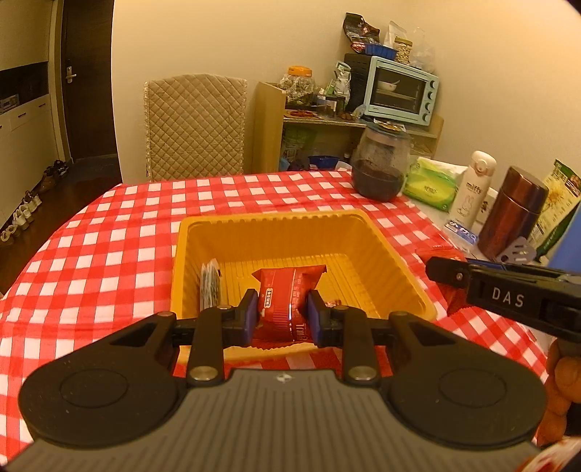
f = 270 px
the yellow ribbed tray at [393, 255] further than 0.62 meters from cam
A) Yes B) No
B
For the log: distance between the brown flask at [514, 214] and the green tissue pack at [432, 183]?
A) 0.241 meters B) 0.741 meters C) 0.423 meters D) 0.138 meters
A
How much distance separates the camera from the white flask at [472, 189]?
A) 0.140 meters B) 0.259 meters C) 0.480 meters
C
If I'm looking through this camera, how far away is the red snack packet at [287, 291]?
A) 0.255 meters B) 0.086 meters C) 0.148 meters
C
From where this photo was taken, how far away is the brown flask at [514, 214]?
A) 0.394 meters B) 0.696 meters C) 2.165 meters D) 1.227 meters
A
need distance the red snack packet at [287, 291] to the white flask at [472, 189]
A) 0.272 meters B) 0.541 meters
B
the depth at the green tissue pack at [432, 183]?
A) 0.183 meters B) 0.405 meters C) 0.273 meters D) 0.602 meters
D
